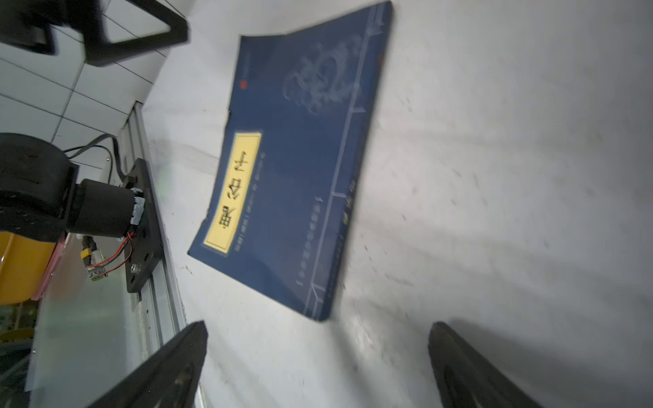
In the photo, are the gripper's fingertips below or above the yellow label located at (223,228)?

below

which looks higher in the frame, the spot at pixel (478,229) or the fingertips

the spot at pixel (478,229)

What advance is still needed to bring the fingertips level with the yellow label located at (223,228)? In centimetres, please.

9.1 centimetres

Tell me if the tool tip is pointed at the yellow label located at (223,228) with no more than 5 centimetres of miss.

nope

